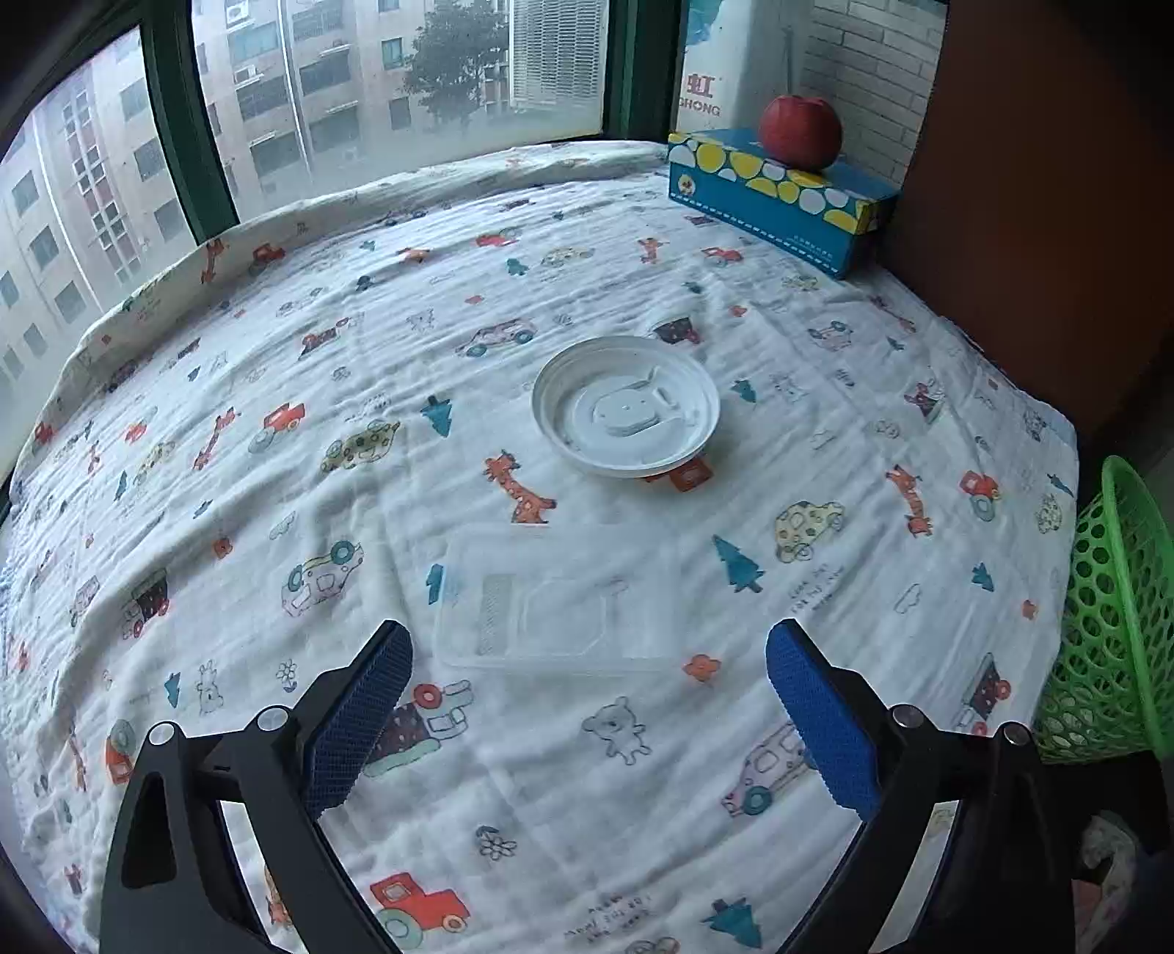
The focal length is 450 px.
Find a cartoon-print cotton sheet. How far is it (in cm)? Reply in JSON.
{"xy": [254, 465], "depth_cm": 22.2}
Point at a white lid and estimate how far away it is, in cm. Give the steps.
Pixel: (625, 405)
Edge pixels: (532, 406), (719, 406)
Span in the image = 719 - 532 = 187 px
Real span: about 9.6 cm
Distance from the camera = focal length * real span / span in the image = 450 * 9.6 / 187 = 23.1 cm
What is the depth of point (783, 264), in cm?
34.8
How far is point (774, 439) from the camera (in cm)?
23.5
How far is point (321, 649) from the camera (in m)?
0.169
